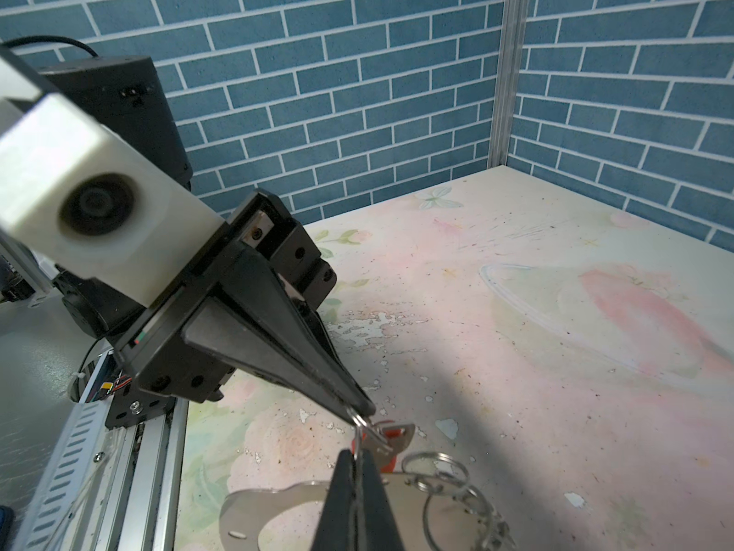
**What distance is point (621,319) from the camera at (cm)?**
I'd estimate 37.1 cm.

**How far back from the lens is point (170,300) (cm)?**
Point (170,300) sits about 13.2 cm away.

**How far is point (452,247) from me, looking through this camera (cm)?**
52.9 cm from the camera.

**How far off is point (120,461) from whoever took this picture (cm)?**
Estimated at 29.8 cm.

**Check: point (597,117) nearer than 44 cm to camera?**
No

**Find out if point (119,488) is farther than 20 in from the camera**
No

